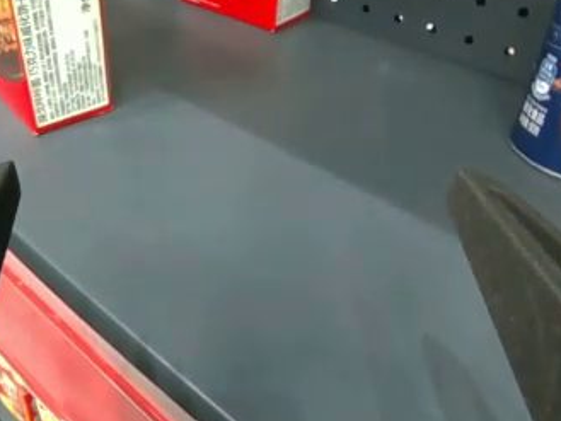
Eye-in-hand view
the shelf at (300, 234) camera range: 0.267 m
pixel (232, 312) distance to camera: 0.230 m
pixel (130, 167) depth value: 0.289 m
